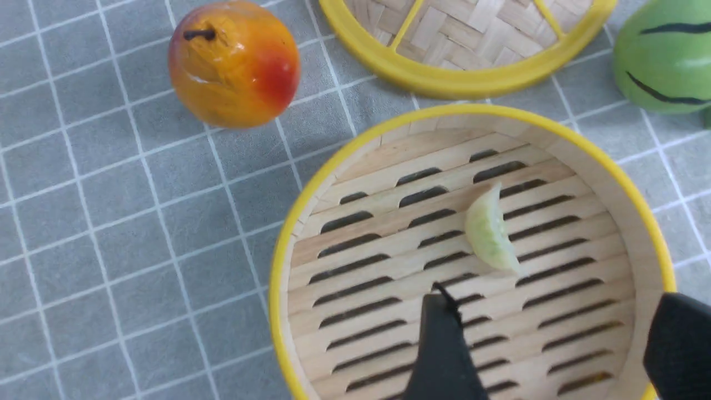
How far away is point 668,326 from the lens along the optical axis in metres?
0.109

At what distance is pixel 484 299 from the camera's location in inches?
11.85

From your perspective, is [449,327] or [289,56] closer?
[449,327]

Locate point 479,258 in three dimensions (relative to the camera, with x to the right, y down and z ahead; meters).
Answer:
(0.072, 0.031, 0.302)

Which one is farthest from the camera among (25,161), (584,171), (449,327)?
(25,161)

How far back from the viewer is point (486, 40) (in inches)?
13.29

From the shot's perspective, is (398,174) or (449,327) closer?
(449,327)

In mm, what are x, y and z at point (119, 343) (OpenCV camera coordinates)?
(-158, 90, 333)

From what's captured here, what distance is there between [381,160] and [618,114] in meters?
0.172

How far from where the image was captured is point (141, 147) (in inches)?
13.94

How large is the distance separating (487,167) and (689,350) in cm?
21.7

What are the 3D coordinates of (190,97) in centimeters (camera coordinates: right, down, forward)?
(-9.9, -6.4, 29.5)

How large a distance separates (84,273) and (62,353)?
5.3 cm

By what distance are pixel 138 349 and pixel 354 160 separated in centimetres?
19.0

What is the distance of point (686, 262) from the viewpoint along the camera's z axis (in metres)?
0.334

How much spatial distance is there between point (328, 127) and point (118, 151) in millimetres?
148

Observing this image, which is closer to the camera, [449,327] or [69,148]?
[449,327]

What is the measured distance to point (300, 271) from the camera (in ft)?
1.024

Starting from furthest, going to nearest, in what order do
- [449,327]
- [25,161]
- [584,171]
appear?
[25,161] > [584,171] > [449,327]

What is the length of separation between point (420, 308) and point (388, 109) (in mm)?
137

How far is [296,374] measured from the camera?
27.7 cm

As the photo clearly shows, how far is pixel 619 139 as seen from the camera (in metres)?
0.347

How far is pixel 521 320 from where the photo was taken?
29.4 centimetres
